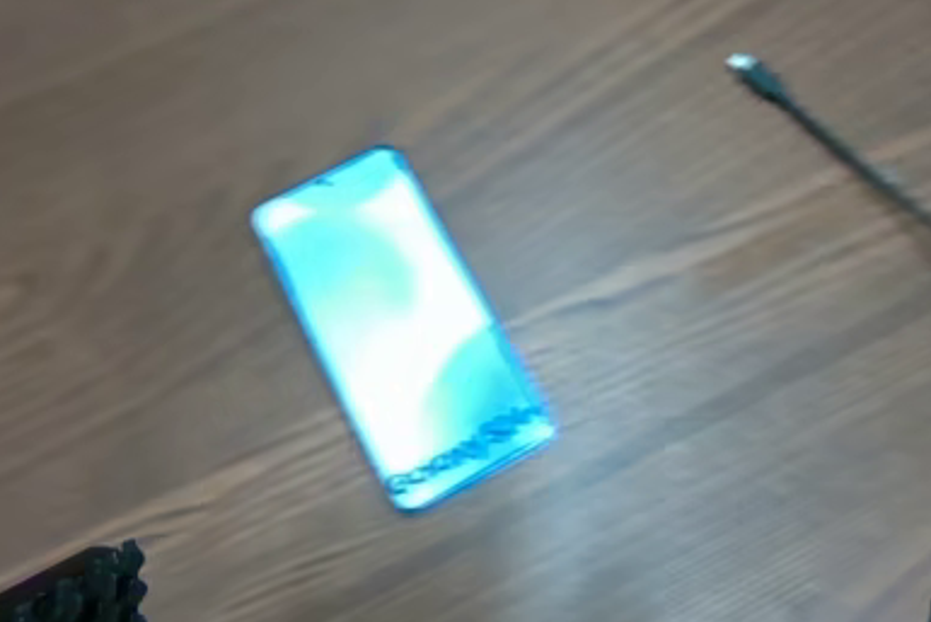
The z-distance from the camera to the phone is 341 mm.
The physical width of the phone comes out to 74 mm.
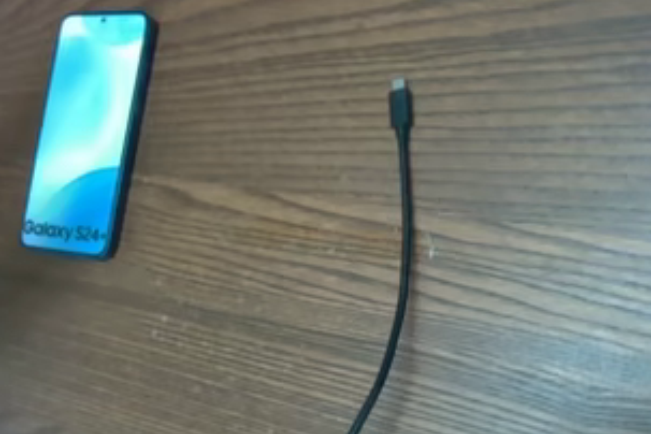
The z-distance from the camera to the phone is 444 mm.
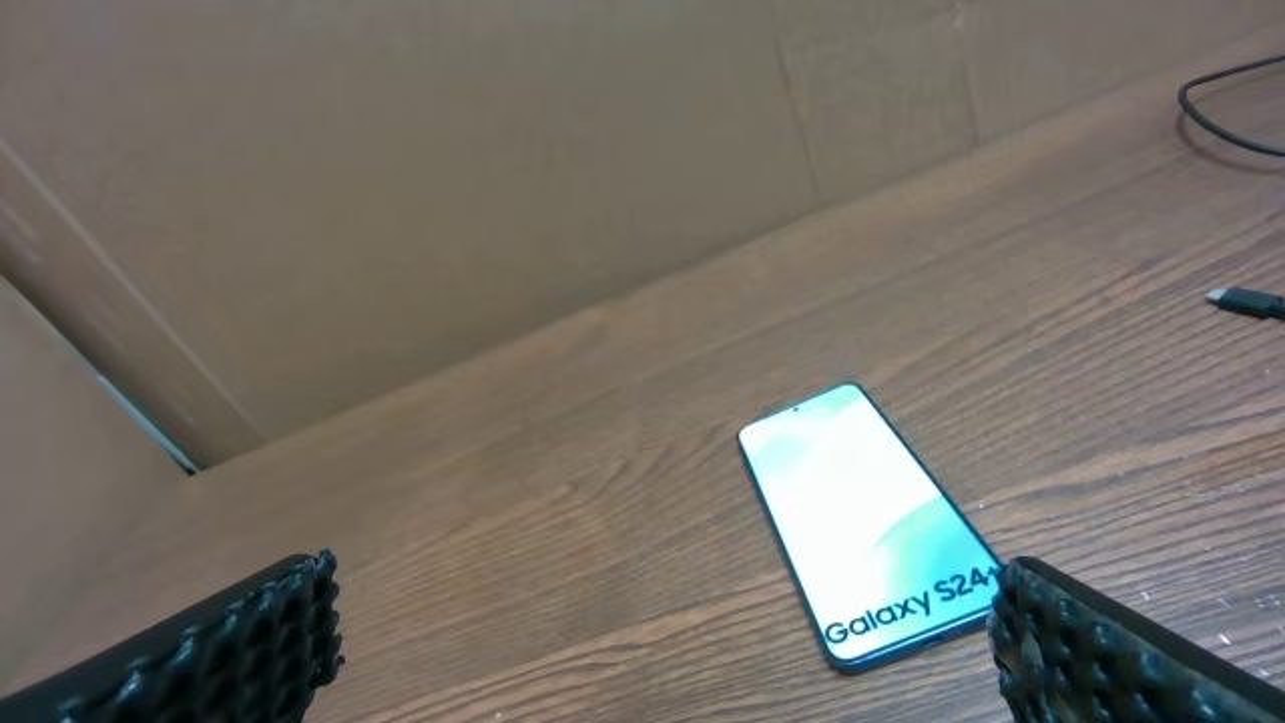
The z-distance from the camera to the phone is 264 mm.
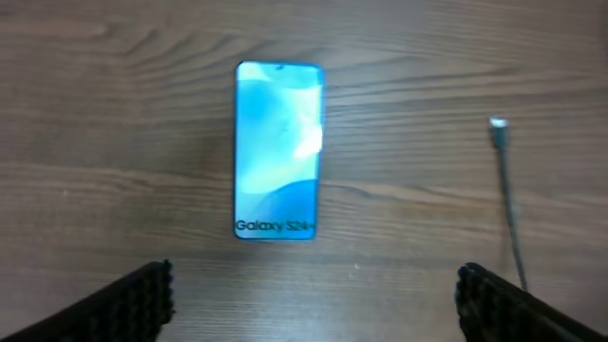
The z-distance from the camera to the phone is 264 mm.
